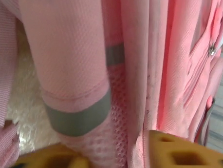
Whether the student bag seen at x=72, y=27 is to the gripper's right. No
